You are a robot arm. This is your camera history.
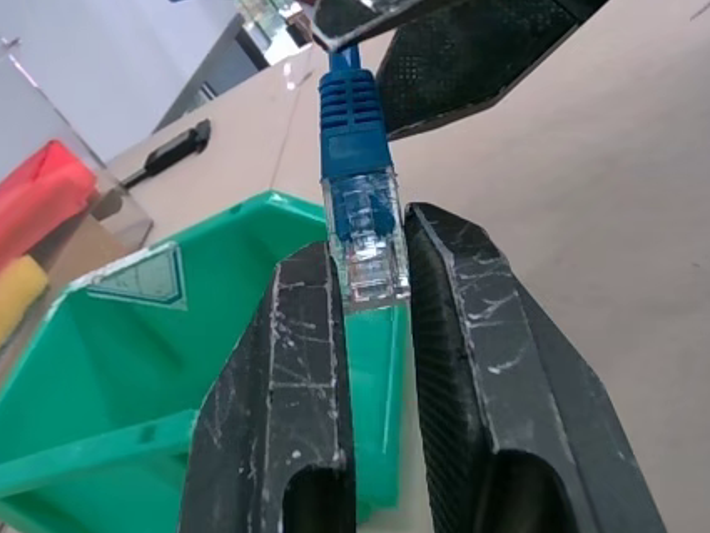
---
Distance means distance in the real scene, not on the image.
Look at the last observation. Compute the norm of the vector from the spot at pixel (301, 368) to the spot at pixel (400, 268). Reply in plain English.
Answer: Best guess: 3.0 cm.
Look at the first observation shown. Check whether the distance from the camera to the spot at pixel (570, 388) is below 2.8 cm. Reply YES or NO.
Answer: NO
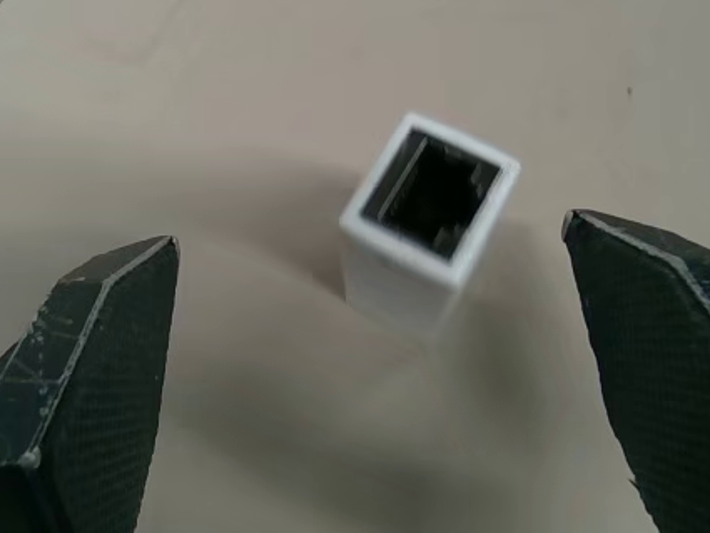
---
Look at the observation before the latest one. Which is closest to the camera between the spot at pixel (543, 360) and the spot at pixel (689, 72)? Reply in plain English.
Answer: The spot at pixel (543, 360), by the look of it.
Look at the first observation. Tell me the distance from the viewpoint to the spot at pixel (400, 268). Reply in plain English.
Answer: 9.3 cm or so.
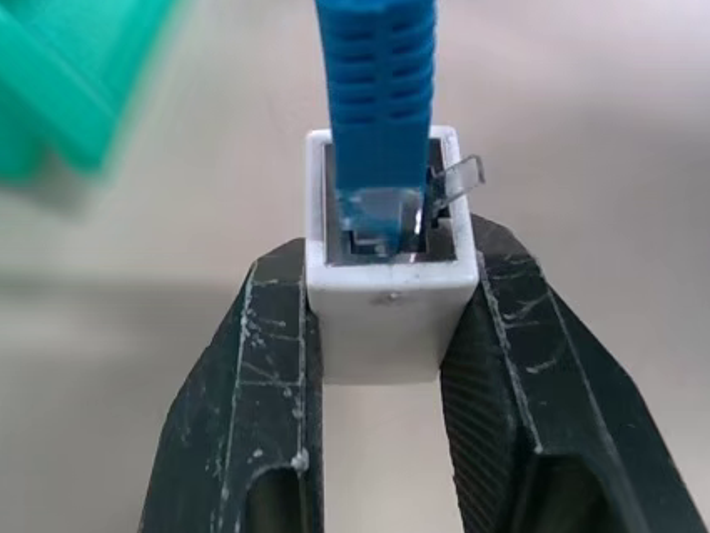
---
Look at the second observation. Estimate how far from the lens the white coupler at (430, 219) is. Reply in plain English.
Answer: 10.1 cm.
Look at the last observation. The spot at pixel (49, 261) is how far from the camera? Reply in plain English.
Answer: Its depth is about 13.8 cm.
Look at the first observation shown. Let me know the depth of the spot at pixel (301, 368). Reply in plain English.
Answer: Around 6.7 cm.
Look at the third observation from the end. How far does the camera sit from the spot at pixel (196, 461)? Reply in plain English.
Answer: Looks like 6.3 cm.
